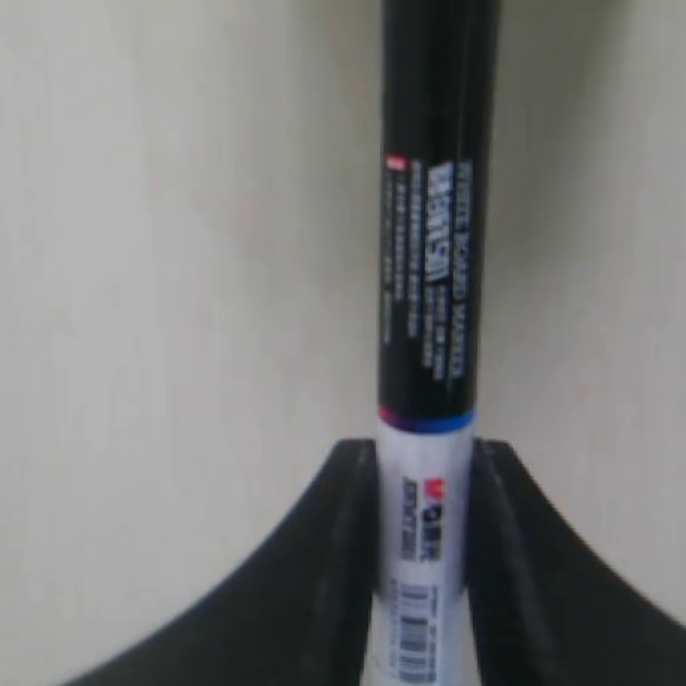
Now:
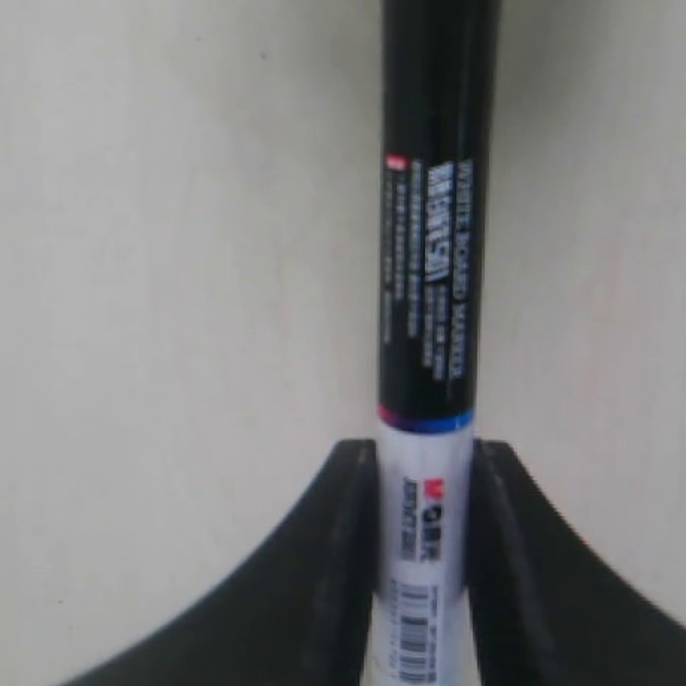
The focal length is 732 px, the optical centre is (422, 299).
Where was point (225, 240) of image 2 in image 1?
[236, 343]
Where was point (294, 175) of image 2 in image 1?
[298, 281]
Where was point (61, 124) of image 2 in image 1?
[82, 241]
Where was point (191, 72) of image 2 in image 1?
[200, 192]
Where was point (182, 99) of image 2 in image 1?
[192, 216]
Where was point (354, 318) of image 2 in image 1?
[358, 412]
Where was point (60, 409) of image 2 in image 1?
[86, 500]
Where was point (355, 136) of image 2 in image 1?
[354, 245]
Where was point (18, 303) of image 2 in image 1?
[46, 403]
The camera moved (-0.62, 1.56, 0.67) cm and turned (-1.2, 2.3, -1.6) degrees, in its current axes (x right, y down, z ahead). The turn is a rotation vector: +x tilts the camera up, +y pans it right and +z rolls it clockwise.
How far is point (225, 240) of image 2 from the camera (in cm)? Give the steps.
Match in image 1: (236, 343)
Lens distortion: small
With the camera's turn undone = (236, 343) rotated by (1.2, -2.3, 1.6) degrees = (204, 322)
Parallax in y = 322 − 240 = 82 px
Pixels from centre = 322 − 299 = 23 px
Depth = (focal length × move down − pixels from centre × move ahead) / parallax = (732 × 1.56 − 23 × 0.67) / 82 = (1141.92 − 15.41) / 82 = 1126.51 / 82 = 13.7 cm
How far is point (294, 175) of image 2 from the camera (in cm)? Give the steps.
Match in image 1: (298, 281)
Lens distortion: small
With the camera's turn undone = (298, 281) rotated by (1.2, -2.3, 1.6) degrees = (268, 262)
Parallax in y = 262 − 175 = 87 px
Pixels from centre = 262 − 299 = -37 px
Depth = (focal length × move down − pixels from centre × move ahead) / parallax = (732 × 1.56 − (-37) × 0.67) / 87 = (1141.92 − (-24.79)) / 87 = 1166.71 / 87 = 13.4 cm
